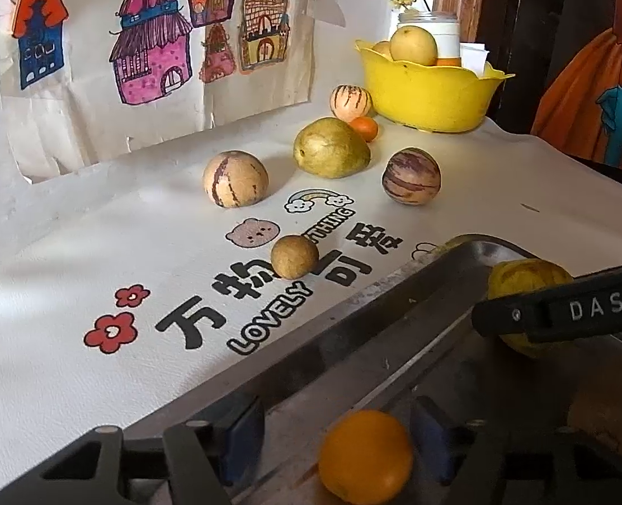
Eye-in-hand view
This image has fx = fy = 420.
Input: What's nearer the camera in this picture, the tray at (x=378, y=302) or the orange at (x=366, y=456)?
Output: the orange
Input: What is the distance between the camera and the spot at pixel (x=309, y=245)? Roughly is fine.
Output: 25 centimetres
Input: Range to the spot at pixel (x=144, y=283)? Roughly is fine.
Output: 24 centimetres
Input: what depth is the spot at pixel (x=224, y=99) at
Roughly is fine.
Output: 39 centimetres
Input: What's the z-distance of the spot at pixel (x=290, y=175) from the camera? Roughly is fine.
Output: 38 centimetres
Input: Quick one: depth of the spot at pixel (x=17, y=117)? Roughly is fine.
Output: 23 centimetres
Input: Range to the spot at pixel (x=148, y=274)? Roughly is fine.
Output: 25 centimetres
